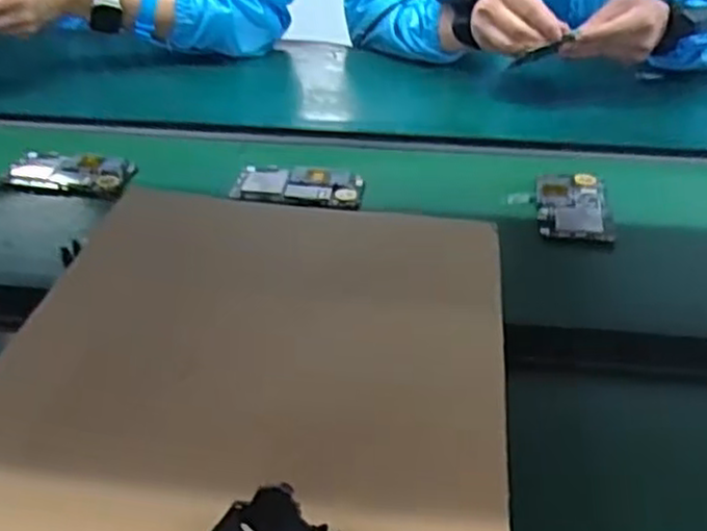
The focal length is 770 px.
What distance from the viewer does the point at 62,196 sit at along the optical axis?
0.729m

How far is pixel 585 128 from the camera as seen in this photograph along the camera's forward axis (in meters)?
1.030

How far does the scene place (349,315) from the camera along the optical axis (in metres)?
0.517

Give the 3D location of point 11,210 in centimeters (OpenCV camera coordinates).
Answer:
(-31.2, -5.0, 70.5)

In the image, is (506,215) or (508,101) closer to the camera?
(506,215)

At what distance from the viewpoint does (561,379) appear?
572mm

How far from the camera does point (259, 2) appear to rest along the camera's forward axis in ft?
3.268

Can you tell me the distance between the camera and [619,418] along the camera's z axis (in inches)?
23.01

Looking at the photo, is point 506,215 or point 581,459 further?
point 506,215

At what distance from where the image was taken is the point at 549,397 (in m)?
0.568

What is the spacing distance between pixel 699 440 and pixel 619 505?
0.082 metres

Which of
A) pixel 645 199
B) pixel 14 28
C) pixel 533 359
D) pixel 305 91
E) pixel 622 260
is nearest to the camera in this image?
pixel 533 359

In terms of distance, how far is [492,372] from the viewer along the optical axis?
453 millimetres

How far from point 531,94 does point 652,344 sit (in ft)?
1.769

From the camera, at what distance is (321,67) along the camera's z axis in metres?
1.062

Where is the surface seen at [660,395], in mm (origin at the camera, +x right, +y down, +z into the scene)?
(235, 99, 590)

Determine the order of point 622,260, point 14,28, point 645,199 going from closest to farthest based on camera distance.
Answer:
point 622,260
point 645,199
point 14,28

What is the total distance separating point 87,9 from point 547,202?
0.587m

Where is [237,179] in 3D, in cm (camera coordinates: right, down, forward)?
(-11.2, -8.3, 74.4)

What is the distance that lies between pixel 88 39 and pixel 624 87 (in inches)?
29.63

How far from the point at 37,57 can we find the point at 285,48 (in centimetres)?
34.2

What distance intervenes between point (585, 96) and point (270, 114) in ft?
1.392

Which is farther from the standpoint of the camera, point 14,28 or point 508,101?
point 508,101
